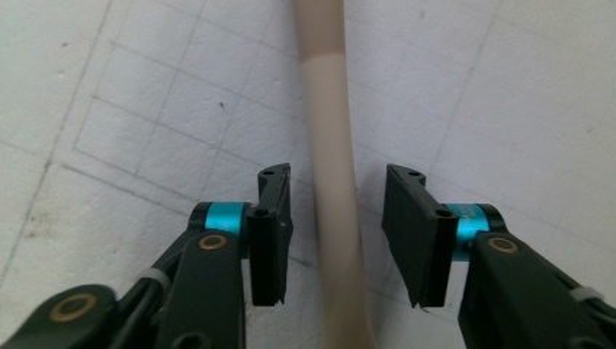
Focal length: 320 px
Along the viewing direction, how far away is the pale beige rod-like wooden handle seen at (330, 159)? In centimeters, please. 8.9 cm
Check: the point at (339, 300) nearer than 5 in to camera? yep
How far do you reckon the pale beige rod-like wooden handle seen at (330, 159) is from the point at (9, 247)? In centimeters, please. 12.1 cm
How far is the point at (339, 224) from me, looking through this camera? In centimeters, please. 8.9 cm
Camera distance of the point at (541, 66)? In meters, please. 0.109 m
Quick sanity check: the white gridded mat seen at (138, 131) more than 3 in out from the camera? yep
